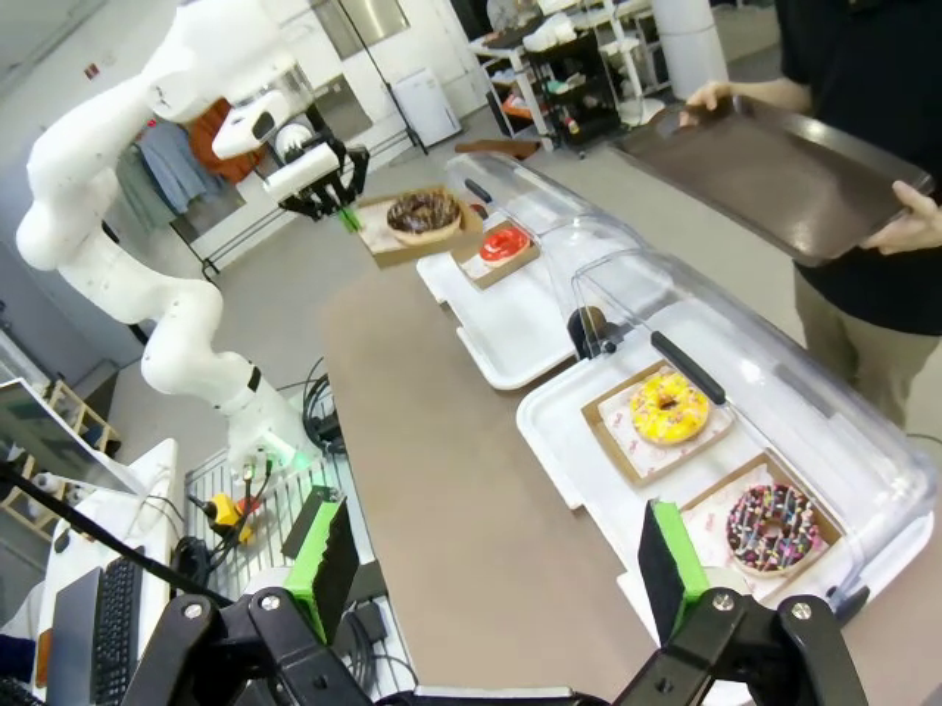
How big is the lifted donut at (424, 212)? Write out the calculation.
True size ≈ 9.0 cm
Opposite edges: (387, 223), (460, 212)
Size in pixels = √((460 - 387)² + (223 - 212)²) = 74 px
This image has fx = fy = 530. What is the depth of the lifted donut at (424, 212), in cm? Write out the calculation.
Distance = focal length · true size / size in pixels = 530 · 9.0 / 74 = 64.5 cm
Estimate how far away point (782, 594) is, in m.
0.403
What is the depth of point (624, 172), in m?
2.682
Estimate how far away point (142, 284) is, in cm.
78.6
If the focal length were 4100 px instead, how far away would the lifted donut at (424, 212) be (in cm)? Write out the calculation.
Distance = focal length · true size / size in pixels = 4100 · 9.0 / 74 = 498.6 cm
